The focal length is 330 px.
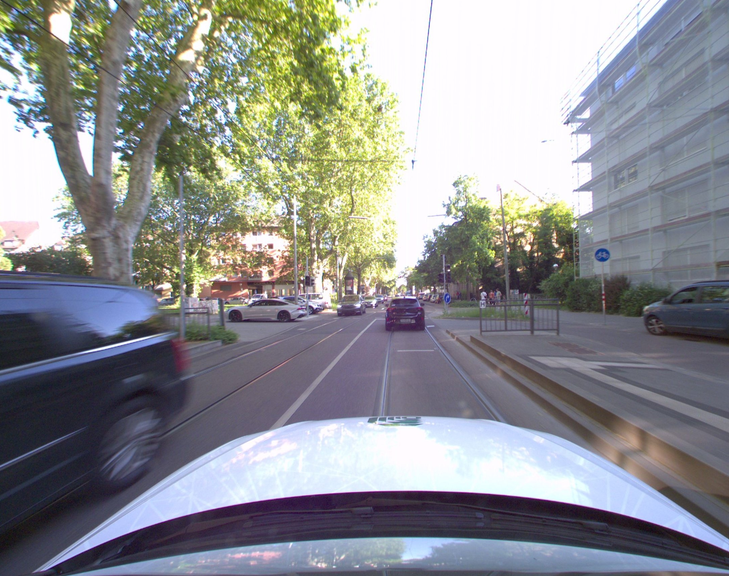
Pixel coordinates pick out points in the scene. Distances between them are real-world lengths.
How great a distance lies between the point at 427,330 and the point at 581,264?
1448 cm

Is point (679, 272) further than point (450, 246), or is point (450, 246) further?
point (450, 246)

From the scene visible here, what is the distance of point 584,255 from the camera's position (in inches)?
810

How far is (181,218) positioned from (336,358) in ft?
19.4

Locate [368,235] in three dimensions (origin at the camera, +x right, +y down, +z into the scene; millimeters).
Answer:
(500, -5168, 33004)

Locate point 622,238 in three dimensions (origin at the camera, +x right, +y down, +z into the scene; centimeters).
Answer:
(1435, -273, 1710)

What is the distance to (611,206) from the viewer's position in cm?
1791

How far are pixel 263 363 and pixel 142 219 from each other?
21.1 ft

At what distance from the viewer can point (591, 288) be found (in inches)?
759

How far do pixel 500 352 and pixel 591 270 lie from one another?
18.2m

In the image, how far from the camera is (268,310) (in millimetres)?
20309

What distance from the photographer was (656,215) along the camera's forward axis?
48.0 feet

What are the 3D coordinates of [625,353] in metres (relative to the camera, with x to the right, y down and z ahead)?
(5.40, 1.34, 6.31)

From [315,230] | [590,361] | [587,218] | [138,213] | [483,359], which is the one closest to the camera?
[590,361]

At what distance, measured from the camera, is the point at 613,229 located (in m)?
19.1

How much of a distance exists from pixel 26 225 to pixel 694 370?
108560 millimetres

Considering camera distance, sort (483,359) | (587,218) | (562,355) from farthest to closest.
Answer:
1. (587,218)
2. (483,359)
3. (562,355)

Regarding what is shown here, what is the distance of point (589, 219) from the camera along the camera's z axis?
65.3ft

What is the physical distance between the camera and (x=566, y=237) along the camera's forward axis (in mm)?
38288

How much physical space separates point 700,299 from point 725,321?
96cm

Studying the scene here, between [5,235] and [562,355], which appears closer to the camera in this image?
[562,355]

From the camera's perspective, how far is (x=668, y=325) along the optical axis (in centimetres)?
924

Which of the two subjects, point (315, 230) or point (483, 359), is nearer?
point (483, 359)
